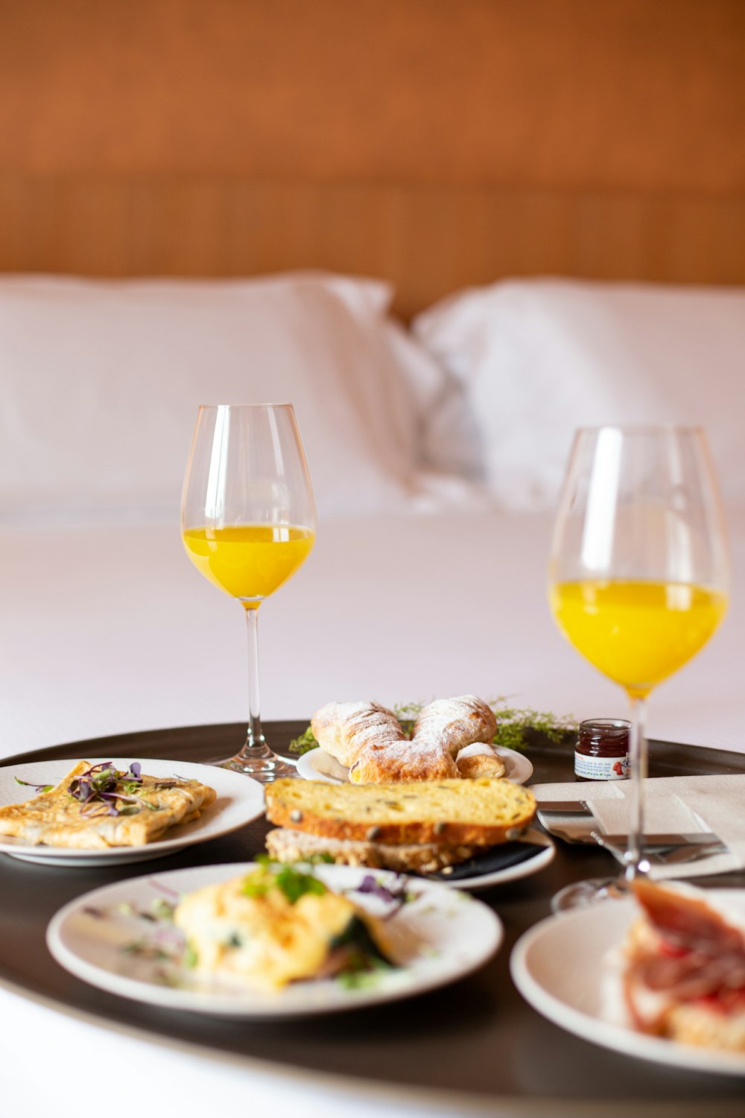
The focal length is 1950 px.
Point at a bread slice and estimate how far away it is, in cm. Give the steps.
Position in the image: (404, 811)
Edges: (266, 806), (534, 813)
Size in the image = √((534 − 266)² + (813 − 806)²) = 268 px
Real size ≈ 14.1 cm
Distance from the camera = focal length × real size / size in the image = 1950 × 14.1 / 268 = 102.6 cm
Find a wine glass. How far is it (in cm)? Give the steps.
Position in the image: (635, 580)
Edges: (619, 892), (646, 429)
Size in the image = √((646 − 619)² + (892 − 429)²) = 464 px
Real size ≈ 23.2 cm
Distance from the camera = focal length × real size / size in the image = 1950 × 23.2 / 464 = 97.5 cm
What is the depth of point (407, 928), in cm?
90.8
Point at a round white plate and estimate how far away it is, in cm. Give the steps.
Position in the image: (167, 984)
Edges: (47, 943), (499, 943)
Size in the image = 499 − 47 = 452 px
Real size ≈ 20.5 cm
Distance from the camera = focal length × real size / size in the image = 1950 × 20.5 / 452 = 88.4 cm
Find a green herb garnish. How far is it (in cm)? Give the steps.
Position in the image: (503, 735)
Edges: (290, 744), (575, 721)
Size in the image = √((575 − 290)² + (744 − 721)²) = 286 px
Real size ≈ 19.3 cm
Distance from the camera = focal length × real size / size in the image = 1950 × 19.3 / 286 = 131.6 cm
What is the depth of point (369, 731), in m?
1.158
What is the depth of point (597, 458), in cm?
98.1
